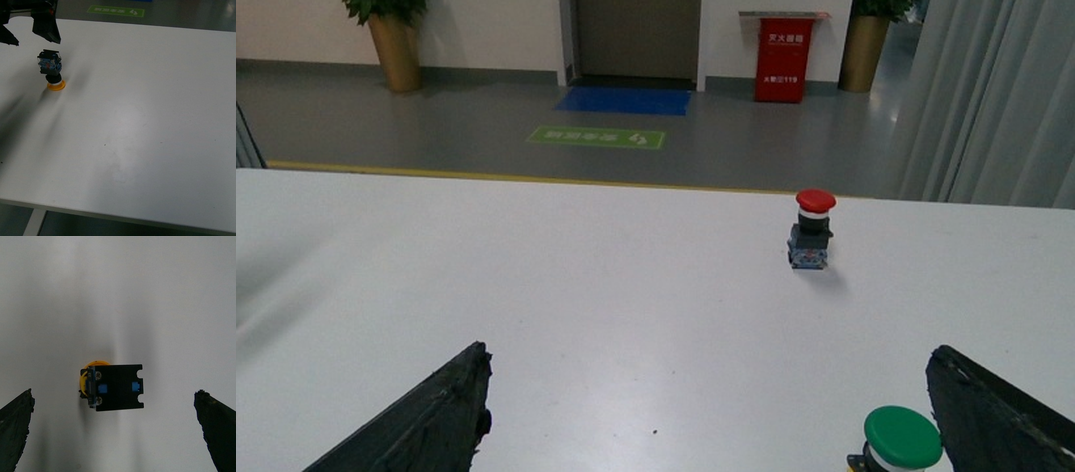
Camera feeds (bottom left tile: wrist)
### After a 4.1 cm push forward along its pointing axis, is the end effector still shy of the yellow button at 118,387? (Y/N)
N

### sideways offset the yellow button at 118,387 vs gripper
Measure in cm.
0.6 to the right

